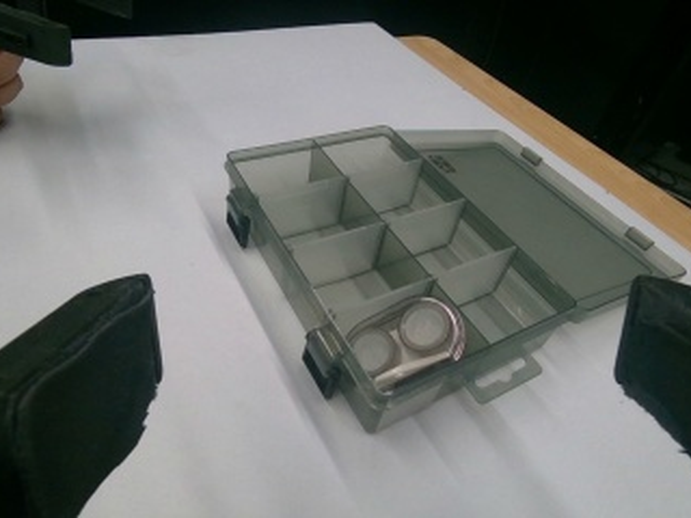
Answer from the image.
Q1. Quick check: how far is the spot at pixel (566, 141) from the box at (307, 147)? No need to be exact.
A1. 31 centimetres

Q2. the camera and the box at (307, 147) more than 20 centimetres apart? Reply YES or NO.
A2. YES

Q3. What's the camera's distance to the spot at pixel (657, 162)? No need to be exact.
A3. 181 centimetres

